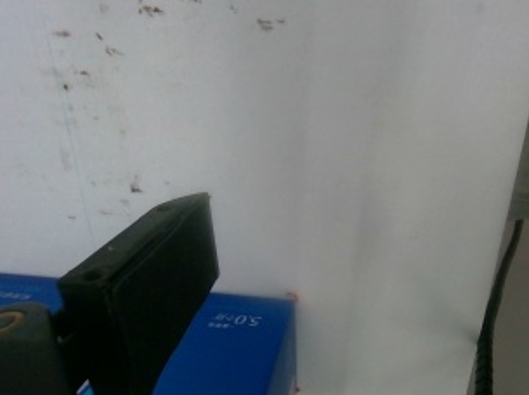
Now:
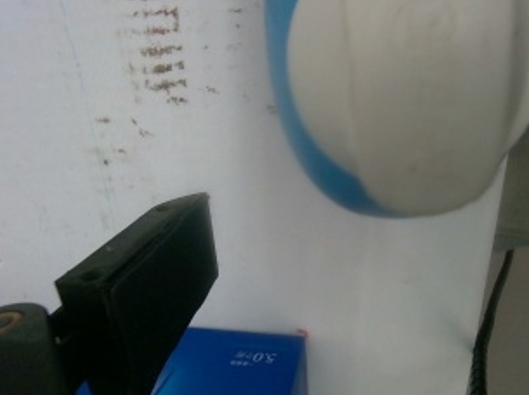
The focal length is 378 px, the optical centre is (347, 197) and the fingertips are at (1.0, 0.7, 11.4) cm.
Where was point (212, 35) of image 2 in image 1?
out of view
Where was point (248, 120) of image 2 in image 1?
[236, 38]
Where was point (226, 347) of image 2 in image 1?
[205, 310]
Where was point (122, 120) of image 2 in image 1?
[84, 34]
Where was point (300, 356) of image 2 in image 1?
[289, 322]
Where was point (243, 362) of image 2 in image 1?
[223, 325]
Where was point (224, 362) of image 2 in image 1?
[202, 326]
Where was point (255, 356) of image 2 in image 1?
[238, 318]
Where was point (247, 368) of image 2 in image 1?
[227, 331]
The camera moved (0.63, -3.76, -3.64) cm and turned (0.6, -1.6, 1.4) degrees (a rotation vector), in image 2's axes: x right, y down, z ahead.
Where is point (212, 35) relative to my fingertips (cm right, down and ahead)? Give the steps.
Match in image 1: out of view, so can't triangulate
Depth by eye ≈ 24.6 cm
Right of the camera ≈ -8.9 cm
Down from the camera ≈ -10.7 cm
Offset = (right, down, depth) − fingertips = (-8.9, -10.7, 24.6) − (1.0, 0.7, 11.4) = (-9.9, -11.4, 13.2) cm
Between the fingers? no
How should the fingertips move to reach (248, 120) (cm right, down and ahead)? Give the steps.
Match in image 1: (236, 38)
Lens distortion: small
Corrected for the turn = (236, 38) rotated by (-0.6, 1.6, -1.4) degrees = (244, 46)
Parallax in y = 46 − 120 = -74 px
Pixels from centre = 46 − 197 = -151 px
Depth = (focal length × move down − pixels from centre × move ahead) ÷ parallax = (378 × (-3.76) − (-151) × (-3.64)) ÷ (-74) = (-1421.28 − 549.64) ÷ (-74) = -1970.92 ÷ (-74) = 26.6 cm
Right of the camera = (x − centre x) × depth ÷ focal length = (248 − 347) × 26.6 ÷ 378 = -7.0 cm
Down from the camera = (y − centre y) × depth ÷ focal length = (120 − 197) × 26.6 ÷ 378 = -5.4 cm
Offset = (right, down, depth) − fingertips = (-7.0, -5.4, 26.6) − (1.0, 0.7, 11.4) = (-8.0, -6.1, 15.2) cm
Between the fingers? no
